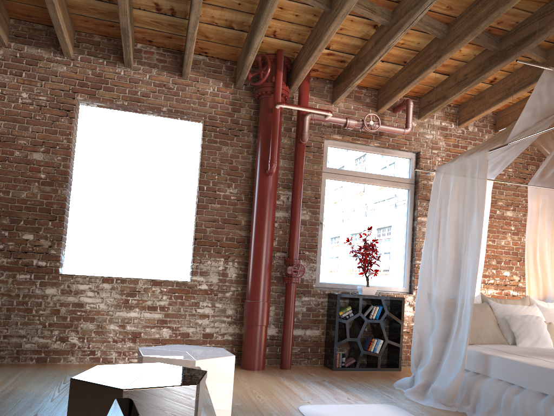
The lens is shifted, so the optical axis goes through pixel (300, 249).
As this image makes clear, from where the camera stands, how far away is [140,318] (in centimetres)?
497

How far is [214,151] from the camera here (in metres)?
5.28

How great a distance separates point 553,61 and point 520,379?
129 inches

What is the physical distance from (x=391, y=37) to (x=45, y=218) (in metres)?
3.75

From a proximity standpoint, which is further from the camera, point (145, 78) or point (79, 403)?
point (145, 78)

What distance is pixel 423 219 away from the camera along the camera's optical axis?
6.01 meters

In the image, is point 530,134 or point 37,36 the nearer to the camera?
point 530,134

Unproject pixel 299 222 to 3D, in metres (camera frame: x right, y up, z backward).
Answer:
(-0.01, 0.30, -5.29)

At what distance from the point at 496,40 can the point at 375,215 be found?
228 centimetres

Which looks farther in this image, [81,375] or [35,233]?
[35,233]

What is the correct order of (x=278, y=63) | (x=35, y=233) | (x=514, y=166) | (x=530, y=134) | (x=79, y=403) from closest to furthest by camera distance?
(x=79, y=403)
(x=530, y=134)
(x=35, y=233)
(x=278, y=63)
(x=514, y=166)

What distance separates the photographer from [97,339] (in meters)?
4.84

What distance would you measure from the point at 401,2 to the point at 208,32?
1927 millimetres

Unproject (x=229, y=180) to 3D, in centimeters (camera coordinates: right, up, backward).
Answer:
(-80, 77, -531)

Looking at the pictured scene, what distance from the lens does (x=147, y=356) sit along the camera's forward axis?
8.70ft

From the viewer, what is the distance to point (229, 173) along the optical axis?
17.4ft

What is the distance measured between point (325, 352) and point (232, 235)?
5.64 ft

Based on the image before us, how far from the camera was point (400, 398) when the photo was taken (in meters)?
4.12

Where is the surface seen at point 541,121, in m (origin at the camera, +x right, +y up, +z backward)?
(2.05, 1.08, -4.06)

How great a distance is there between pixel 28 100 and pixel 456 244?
436 centimetres

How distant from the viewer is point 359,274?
5.82 metres

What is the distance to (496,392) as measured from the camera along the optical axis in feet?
11.5

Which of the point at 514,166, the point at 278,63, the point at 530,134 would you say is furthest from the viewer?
the point at 514,166
